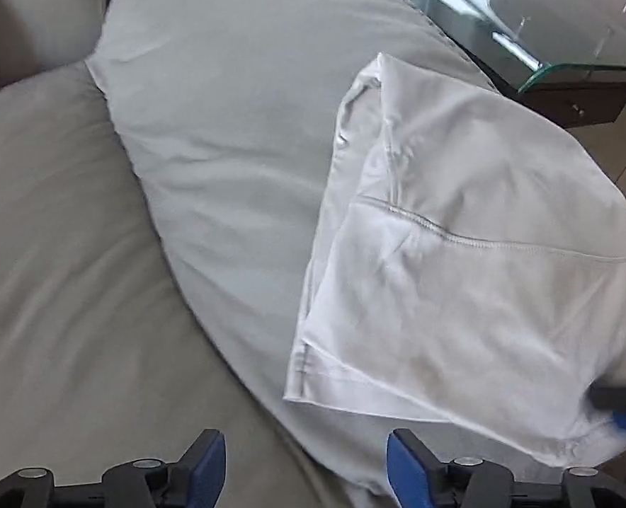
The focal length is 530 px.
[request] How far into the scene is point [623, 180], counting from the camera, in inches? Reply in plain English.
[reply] 48.9 inches or so.
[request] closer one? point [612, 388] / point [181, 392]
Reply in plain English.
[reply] Point [612, 388] is in front.
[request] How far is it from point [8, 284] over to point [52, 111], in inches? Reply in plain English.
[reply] Around 8.7 inches, point to point.
